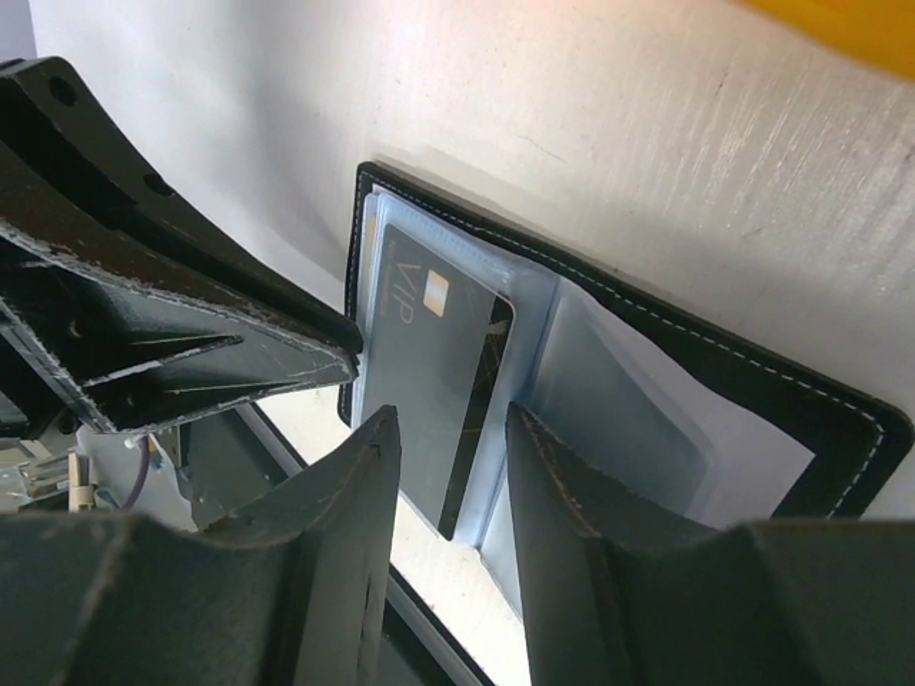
[INFO] the card holder at pixel column 855, row 436 lateral offset: right 7.3 centimetres
